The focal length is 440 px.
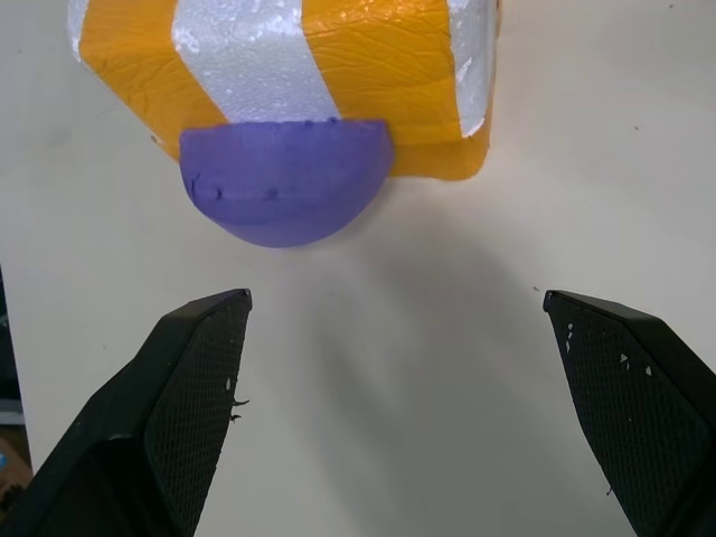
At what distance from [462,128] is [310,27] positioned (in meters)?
0.07

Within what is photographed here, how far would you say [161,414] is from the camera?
0.06m

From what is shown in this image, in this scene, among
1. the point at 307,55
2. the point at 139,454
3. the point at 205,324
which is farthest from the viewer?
the point at 307,55

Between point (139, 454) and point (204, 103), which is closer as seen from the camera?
point (139, 454)

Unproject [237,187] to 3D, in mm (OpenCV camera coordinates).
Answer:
(-43, -30, 156)

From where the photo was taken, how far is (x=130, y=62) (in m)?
0.14

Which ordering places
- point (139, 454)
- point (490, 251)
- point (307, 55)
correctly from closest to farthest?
1. point (139, 454)
2. point (307, 55)
3. point (490, 251)

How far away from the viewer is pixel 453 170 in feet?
0.61

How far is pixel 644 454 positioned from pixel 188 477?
72mm

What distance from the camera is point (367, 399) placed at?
0.577ft

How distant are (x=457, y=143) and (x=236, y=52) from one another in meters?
0.09

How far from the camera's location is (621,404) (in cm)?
7.4

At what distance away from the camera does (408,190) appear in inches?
7.56

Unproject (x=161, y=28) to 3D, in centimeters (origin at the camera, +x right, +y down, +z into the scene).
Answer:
(-6.0, -7.4, 13.4)

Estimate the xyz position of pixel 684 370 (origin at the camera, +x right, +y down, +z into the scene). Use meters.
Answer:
(0.048, 0.015, 0.065)

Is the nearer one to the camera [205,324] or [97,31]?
[205,324]

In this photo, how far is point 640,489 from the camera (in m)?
0.07

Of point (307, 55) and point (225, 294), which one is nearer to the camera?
point (225, 294)

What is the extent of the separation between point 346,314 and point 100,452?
13.3 cm

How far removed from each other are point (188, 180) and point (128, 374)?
0.383ft

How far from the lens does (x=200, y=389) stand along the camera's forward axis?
0.07 m

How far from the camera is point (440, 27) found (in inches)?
4.38
